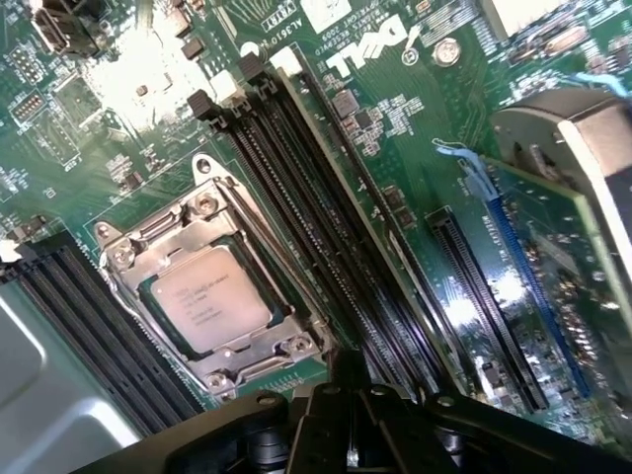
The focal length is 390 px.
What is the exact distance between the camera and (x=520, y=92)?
0.12 metres

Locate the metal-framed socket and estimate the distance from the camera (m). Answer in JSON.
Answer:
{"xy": [260, 340], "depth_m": 0.164}

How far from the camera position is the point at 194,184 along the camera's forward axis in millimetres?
153

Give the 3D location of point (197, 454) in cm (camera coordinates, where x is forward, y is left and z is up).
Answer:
(8.2, 2.5, -4.5)

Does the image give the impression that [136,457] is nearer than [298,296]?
Yes

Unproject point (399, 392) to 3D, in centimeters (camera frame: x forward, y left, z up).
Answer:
(10.9, -2.4, -4.3)

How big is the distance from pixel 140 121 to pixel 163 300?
0.07 m

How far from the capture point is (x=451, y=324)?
0.16 meters

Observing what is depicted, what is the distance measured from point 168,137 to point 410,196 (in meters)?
0.09

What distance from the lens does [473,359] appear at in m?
0.16

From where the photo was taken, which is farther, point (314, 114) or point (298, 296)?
point (298, 296)

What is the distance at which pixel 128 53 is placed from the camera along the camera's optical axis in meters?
0.14

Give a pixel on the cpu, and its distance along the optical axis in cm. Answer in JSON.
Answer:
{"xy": [211, 296], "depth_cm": 15.9}

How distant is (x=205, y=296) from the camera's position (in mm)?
160

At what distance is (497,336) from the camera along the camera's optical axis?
14.5cm

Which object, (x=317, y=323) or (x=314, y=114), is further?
(x=317, y=323)

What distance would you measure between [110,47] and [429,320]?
159 mm

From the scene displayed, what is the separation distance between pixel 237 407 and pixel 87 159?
120 mm

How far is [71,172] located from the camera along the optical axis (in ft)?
0.52

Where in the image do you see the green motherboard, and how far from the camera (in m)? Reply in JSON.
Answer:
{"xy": [414, 147], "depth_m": 0.136}
